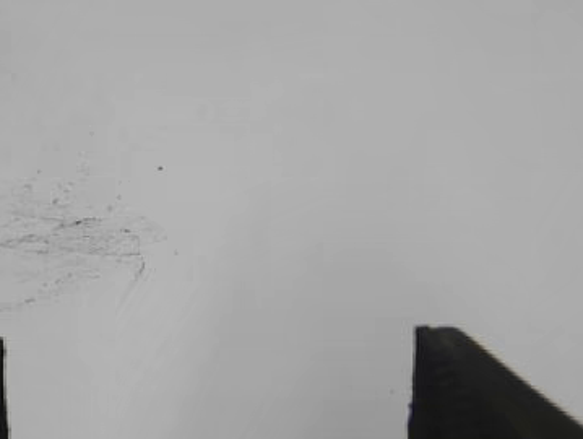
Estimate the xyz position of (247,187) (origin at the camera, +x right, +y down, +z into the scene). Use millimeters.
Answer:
(-24, -18, 440)

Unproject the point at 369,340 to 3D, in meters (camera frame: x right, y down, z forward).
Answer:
(0.038, 0.059, 0.396)

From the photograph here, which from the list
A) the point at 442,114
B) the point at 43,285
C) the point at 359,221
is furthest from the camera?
the point at 442,114

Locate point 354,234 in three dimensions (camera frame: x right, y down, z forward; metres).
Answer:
(0.034, 0.008, 0.433)

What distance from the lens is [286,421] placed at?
0.363 m

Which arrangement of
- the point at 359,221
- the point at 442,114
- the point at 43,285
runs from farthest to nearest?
1. the point at 442,114
2. the point at 359,221
3. the point at 43,285

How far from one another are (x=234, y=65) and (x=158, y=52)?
0.158 feet

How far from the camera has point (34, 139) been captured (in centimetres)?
43.5

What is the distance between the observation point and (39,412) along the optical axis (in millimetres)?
346

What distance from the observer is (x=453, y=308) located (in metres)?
0.416

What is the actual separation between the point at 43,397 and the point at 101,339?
0.125 ft

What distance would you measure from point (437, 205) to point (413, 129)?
2.25 inches

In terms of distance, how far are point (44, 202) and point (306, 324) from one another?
15.1 centimetres

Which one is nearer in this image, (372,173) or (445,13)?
(372,173)

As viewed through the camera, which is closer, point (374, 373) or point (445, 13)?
point (374, 373)

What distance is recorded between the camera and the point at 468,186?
466 millimetres

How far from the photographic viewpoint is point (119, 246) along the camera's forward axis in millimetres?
403

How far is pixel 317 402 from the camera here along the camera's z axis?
1.220 feet

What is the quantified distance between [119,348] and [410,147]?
212mm

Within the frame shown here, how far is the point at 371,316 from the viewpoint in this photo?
1.325 feet

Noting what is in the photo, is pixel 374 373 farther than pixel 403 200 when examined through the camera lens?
No

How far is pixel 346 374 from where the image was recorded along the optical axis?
0.383 meters

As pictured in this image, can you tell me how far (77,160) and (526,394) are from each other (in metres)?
0.367
